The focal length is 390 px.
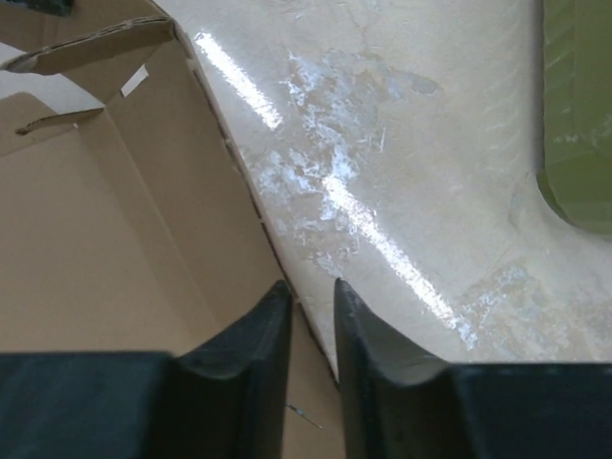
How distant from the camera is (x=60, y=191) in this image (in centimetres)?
26.7

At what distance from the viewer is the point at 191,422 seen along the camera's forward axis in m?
0.036

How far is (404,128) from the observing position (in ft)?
0.990

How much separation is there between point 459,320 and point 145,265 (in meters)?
0.242

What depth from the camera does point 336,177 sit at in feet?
0.991

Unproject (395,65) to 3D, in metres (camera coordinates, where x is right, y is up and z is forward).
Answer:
(0.069, 0.126, 0.301)

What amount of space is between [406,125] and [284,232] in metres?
0.126

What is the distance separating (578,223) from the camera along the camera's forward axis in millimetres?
270

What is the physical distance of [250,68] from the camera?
0.300m

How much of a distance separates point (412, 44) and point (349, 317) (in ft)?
0.881

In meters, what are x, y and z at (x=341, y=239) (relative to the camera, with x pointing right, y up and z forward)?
(0.028, -0.008, 0.303)

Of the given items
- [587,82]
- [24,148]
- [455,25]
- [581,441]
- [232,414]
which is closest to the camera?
[581,441]

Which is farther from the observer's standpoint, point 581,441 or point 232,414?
point 232,414

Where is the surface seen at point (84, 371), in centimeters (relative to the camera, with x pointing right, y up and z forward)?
(-1.9, -1.2, 3.3)

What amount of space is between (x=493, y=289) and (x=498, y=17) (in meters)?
0.212

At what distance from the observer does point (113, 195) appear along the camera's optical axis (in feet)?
0.917

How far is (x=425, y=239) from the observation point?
11.93 inches

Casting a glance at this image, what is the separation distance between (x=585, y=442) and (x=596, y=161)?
0.827 ft

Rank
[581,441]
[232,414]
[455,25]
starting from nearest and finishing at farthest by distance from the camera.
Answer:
[581,441], [232,414], [455,25]

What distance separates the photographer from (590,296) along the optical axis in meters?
0.305

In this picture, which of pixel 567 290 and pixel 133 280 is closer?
pixel 133 280

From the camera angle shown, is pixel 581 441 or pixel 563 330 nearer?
pixel 581 441

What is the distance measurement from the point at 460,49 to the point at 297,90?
13.1 cm
